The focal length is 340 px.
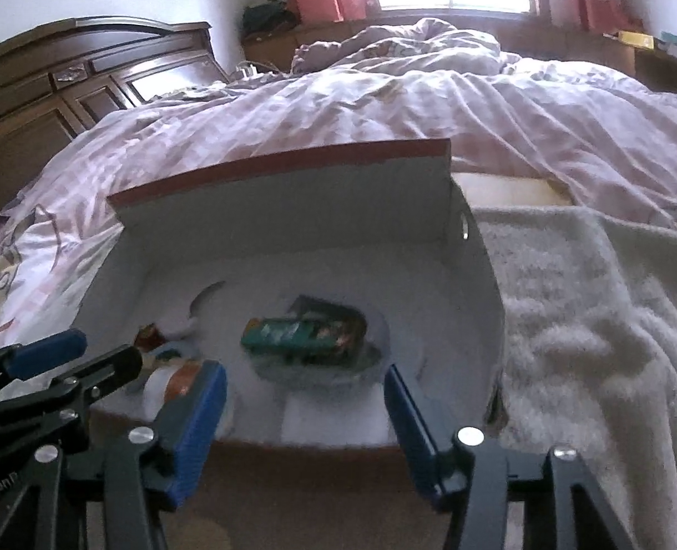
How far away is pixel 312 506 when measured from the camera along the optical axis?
0.15 meters

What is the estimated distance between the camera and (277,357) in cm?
19.5

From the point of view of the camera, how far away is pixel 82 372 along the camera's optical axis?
0.12 m

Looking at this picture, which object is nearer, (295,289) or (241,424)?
(241,424)

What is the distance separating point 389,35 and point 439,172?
105.1 cm

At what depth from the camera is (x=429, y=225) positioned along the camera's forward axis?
243 millimetres

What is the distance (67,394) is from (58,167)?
0.67m

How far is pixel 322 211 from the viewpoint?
24.3cm

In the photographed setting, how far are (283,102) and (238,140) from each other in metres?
0.14

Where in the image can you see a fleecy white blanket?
(595, 324)

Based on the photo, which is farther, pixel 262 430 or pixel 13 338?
pixel 13 338

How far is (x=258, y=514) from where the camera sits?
0.14 m

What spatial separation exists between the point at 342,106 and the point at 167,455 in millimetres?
476

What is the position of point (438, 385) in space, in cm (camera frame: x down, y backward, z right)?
(6.1, -17.9, 5.7)

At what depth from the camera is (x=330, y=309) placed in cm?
19.5

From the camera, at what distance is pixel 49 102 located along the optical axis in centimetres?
69.3

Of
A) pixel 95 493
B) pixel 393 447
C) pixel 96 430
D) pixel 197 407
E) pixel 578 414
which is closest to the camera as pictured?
pixel 95 493

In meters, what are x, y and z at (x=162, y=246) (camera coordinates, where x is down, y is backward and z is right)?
(-0.027, -0.277, -0.157)
